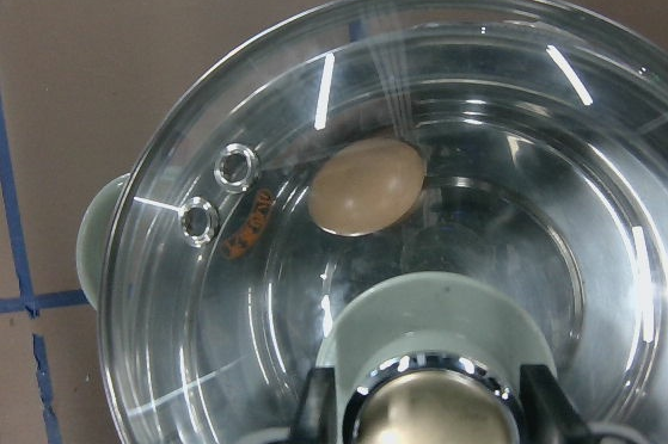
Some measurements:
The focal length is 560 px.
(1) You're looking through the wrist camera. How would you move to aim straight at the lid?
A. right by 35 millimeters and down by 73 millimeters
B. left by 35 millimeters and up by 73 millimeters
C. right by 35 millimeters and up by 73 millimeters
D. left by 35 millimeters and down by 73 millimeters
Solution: C
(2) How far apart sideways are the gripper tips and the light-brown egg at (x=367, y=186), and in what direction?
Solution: Left by 20 millimeters.
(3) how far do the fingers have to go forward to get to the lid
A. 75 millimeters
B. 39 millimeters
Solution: A
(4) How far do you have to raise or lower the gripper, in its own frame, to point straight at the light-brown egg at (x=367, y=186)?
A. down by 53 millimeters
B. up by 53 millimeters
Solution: B
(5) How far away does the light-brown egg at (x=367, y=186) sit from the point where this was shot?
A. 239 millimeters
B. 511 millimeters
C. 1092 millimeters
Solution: A
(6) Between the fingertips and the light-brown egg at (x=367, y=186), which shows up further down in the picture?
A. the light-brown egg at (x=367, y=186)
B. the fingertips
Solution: B
